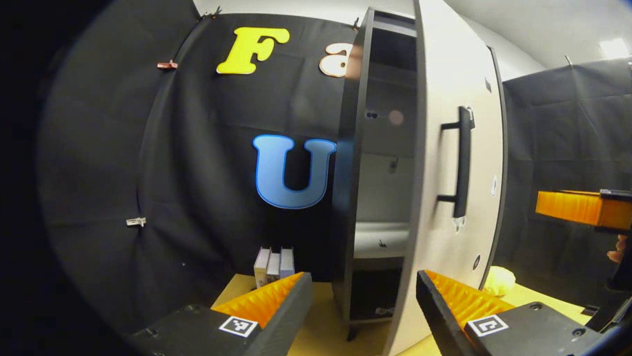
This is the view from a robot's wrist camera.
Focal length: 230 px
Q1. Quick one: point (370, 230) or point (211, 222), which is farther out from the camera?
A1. point (211, 222)

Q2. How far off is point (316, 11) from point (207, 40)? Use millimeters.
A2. approximately 644 mm

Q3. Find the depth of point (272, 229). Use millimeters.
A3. approximately 837 mm

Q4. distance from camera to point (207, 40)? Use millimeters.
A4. approximately 829 mm

